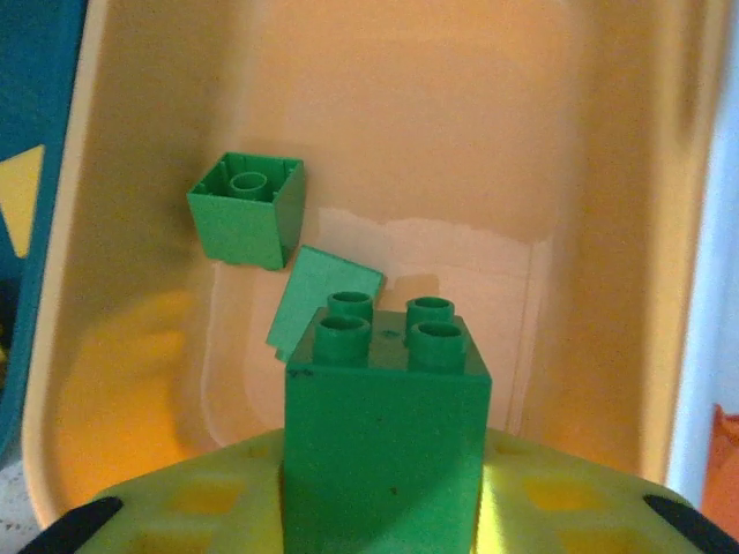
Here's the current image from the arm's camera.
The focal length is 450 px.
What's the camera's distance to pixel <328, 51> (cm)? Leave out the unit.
18.0
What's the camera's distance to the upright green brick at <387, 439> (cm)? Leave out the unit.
7.3
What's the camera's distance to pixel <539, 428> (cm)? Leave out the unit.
16.4
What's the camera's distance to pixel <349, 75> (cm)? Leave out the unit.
17.9
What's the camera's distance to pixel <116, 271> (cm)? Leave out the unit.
13.8
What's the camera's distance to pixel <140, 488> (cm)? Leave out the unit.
6.6
